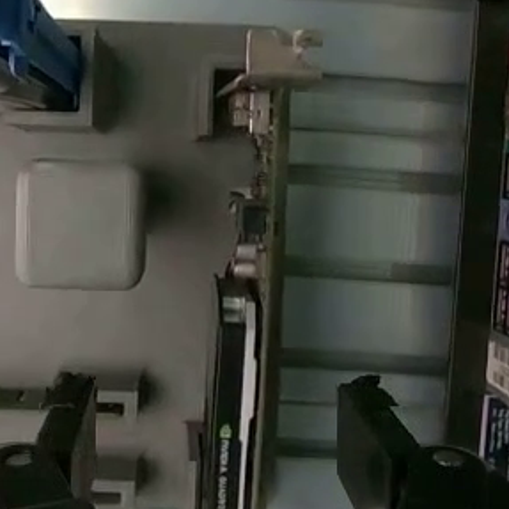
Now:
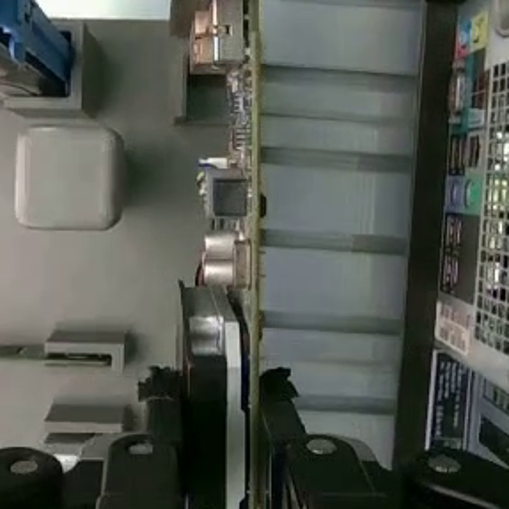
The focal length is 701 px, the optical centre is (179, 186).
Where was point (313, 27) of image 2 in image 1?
[348, 30]
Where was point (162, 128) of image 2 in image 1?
[184, 146]
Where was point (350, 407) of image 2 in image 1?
hidden
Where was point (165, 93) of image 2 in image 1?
[188, 108]
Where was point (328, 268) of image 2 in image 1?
[365, 300]
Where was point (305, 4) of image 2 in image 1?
[340, 4]
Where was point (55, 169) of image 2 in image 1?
[66, 213]
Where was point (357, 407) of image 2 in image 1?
hidden
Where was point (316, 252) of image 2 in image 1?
[351, 282]
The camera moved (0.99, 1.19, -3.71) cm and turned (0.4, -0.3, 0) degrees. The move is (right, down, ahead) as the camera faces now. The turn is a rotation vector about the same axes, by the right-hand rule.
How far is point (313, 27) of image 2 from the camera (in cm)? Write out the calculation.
Same point in image 1: (348, 30)
Lens distortion: small
Corrected for the turn = (348, 30) rotated by (-0.4, 0.3, 0) degrees = (352, 35)
Parallax in x = 352 - 313 = 39 px
Pixels from centre = 352 - 179 = 173 px
Depth = (focal length * move right - pixels from centre * move ahead) / parallax = (701 * 0.99 - 173 * (-3.71)) / 39 = (693.99 - (-641.83)) / 39 = 1335.82 / 39 = 34.3 cm
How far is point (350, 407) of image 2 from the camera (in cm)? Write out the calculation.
Same point in image 1: hidden, so can't triangulate
Depth ≈ 34.1 cm
